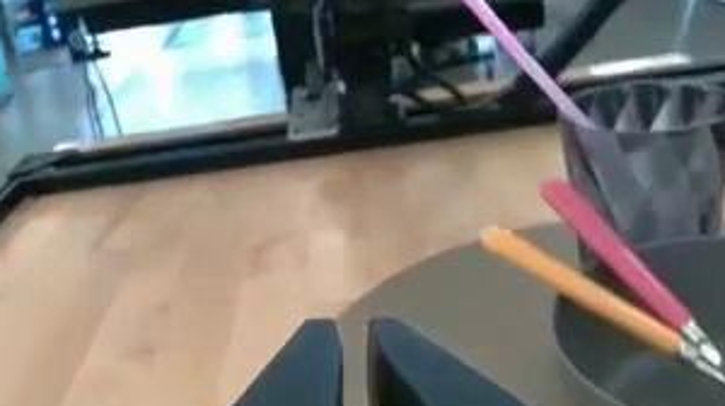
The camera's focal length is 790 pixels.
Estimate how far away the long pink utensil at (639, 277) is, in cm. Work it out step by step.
Actual size ≈ 11.4 cm
Edge pixels: (543, 181), (719, 357)
Apparent size = √((719 − 543)² + (357 − 181)²) = 249 px
Distance from the camera = focal length × actual size / apparent size = 790 × 11.4 / 249 = 36.2 cm
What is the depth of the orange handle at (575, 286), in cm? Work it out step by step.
Actual size ≈ 9.7 cm
Edge pixels: (483, 230), (677, 348)
Apparent size = √((677 − 483)² + (348 − 230)²) = 227 px
Distance from the camera = focal length × actual size / apparent size = 790 × 9.7 / 227 = 33.8 cm
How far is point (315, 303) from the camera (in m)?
0.512
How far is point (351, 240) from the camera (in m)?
0.591
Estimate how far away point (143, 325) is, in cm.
52.9
